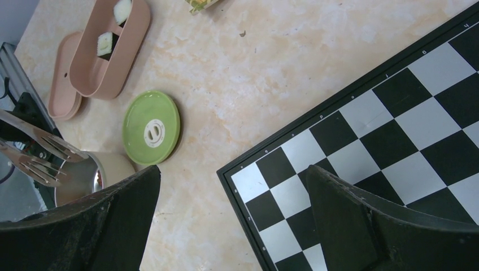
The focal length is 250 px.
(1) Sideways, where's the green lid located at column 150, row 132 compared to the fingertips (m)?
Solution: 0.133 to the left
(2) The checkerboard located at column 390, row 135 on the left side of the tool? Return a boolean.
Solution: False
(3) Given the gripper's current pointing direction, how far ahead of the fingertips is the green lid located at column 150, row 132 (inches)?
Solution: 6.6
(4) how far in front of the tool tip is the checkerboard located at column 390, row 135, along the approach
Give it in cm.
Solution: 6.8
